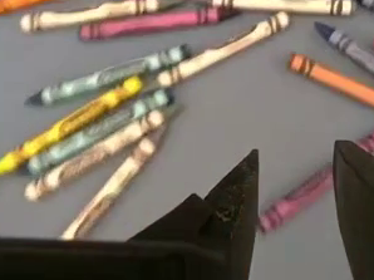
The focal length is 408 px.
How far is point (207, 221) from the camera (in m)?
0.064
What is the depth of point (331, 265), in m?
0.197
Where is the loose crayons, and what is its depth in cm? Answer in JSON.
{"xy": [172, 23], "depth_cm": 22.6}
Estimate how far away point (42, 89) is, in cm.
22.3
